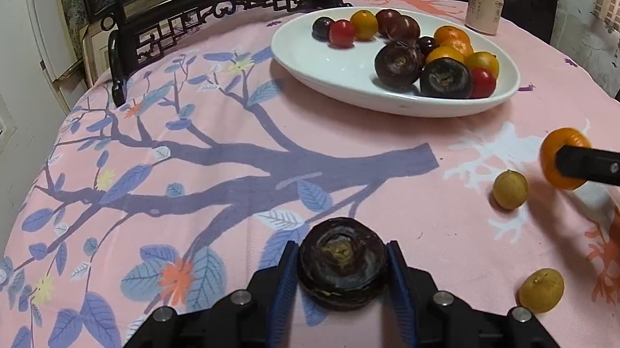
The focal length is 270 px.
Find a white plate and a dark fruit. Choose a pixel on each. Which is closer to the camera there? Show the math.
White plate: at (334, 68), depth ≈ 24.5 cm
Dark fruit: at (341, 259), depth ≈ 10.5 cm
Depths: 10.5 < 24.5
Closer: dark fruit
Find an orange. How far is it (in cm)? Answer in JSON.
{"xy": [446, 50], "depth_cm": 21.2}
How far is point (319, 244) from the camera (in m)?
0.110
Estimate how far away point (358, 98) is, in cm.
17.3
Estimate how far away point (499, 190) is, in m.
0.144
